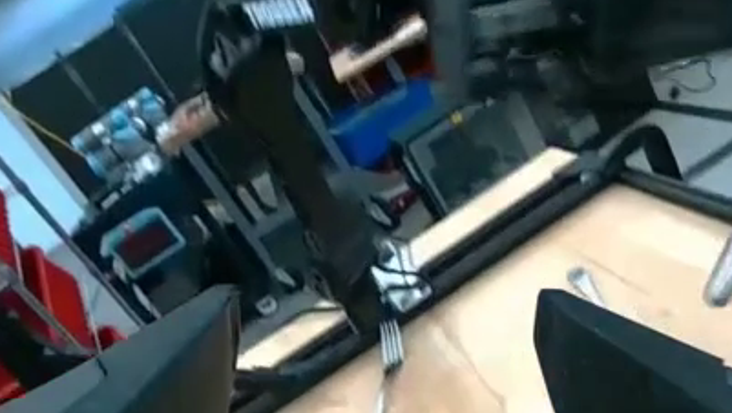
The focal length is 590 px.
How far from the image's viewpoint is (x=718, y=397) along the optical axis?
68mm

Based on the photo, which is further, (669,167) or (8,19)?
(8,19)

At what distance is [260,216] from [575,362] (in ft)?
9.880

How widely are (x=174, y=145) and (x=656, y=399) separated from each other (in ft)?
8.973

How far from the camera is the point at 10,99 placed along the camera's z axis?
378.4 centimetres

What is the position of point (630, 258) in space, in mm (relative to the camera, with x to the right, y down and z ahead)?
(285, 56, 653)

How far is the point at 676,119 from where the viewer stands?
2.512 meters

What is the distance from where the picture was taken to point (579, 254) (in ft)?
2.310

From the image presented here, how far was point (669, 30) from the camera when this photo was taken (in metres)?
0.219

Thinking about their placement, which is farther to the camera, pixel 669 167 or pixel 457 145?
pixel 457 145

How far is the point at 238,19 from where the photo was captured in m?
0.493

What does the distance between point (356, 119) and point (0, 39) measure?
267.7cm

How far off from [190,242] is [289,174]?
233.2 cm

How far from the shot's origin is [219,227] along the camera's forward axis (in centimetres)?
288.3

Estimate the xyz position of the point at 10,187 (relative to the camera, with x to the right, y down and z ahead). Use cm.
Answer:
(-112.5, -6.1, 179.5)

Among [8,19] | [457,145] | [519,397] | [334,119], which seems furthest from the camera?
[8,19]

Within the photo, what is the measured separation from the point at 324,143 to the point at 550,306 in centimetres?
280.8

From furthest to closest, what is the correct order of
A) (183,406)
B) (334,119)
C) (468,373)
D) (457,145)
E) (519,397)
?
(334,119) → (457,145) → (468,373) → (519,397) → (183,406)

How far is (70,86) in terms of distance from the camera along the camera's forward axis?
12.386 ft

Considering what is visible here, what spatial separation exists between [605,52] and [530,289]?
50.7 centimetres

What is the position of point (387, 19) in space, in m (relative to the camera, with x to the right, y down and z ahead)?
(0.012, -0.111, 0.349)

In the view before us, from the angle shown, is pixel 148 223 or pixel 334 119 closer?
pixel 148 223

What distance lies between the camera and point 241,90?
1.777 ft
